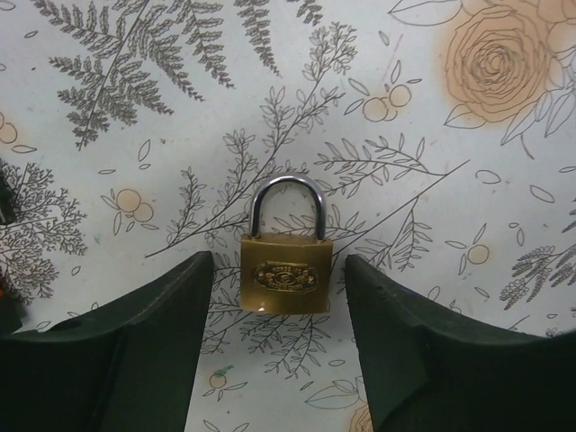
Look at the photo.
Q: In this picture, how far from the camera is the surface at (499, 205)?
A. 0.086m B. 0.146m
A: B.
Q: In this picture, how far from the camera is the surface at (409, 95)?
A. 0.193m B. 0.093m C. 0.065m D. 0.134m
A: D.
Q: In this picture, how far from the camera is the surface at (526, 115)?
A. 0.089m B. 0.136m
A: B.
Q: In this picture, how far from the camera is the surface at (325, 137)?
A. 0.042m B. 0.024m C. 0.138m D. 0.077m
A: C.
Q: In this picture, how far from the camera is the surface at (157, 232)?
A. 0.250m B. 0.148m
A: B.
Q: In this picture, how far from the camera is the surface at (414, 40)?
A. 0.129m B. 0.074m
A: A.
